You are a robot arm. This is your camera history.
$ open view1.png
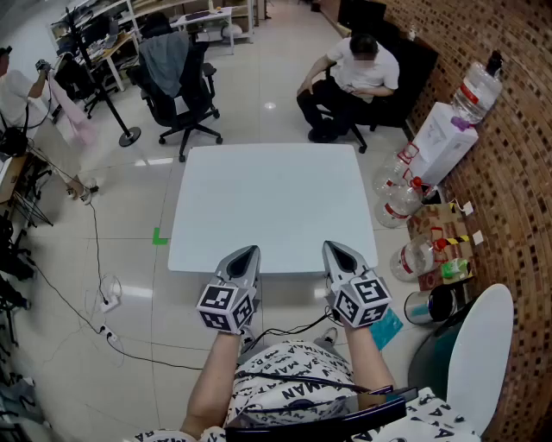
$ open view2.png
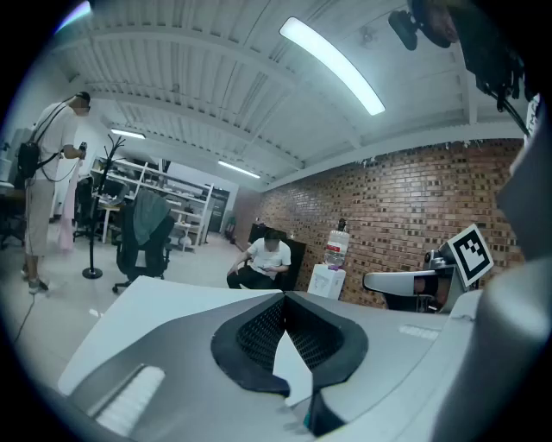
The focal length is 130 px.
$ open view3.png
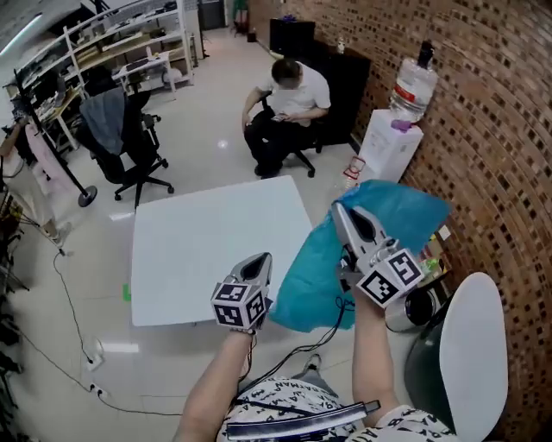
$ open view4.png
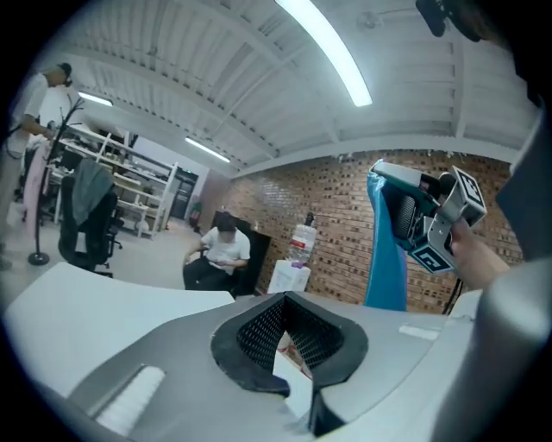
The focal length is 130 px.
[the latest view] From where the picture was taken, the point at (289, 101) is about 1.44 metres away.
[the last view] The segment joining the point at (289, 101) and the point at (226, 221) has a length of 1.84 metres.
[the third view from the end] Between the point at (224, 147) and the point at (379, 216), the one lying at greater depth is the point at (224, 147).
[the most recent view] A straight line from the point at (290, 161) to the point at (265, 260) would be 1.86 metres long.
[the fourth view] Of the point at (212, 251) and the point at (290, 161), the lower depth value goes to the point at (212, 251).
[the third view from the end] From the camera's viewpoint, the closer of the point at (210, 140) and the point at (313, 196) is the point at (313, 196).
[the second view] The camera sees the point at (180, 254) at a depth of 2.58 metres.
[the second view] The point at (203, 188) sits 3.34 metres from the camera.
